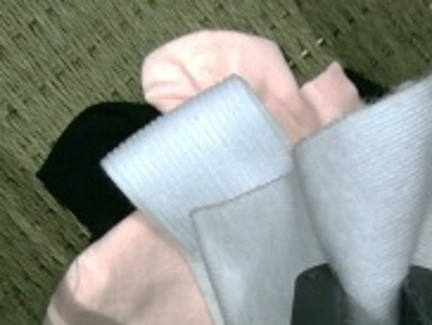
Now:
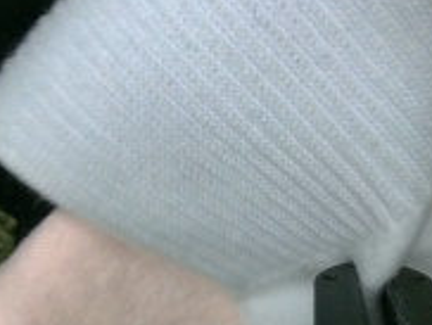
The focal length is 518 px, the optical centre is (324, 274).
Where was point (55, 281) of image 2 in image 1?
[125, 247]
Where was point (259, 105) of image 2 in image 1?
[228, 176]
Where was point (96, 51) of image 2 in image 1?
[170, 152]
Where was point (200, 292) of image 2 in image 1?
[190, 260]
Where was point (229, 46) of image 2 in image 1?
[219, 154]
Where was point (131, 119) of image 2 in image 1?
[180, 177]
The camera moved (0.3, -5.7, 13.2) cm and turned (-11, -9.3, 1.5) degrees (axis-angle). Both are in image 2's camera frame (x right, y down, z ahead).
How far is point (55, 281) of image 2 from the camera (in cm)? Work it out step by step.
Match in image 1: (125, 247)
Lens distortion: small
Corrected for the turn = (125, 247) rotated by (11, 9.3, -1.5) degrees = (211, 153)
Shift in x = 211 - 55 = 156 px
Pixels from centre = 211 - 324 = -113 px
Depth = (focal length * move right - pixels from centre * move ahead) / shift = (518 * 0.3 - (-113) * 13.2) / 156 = (155.4 - (-1491.6)) / 156 = 1647 / 156 = 10.6 cm
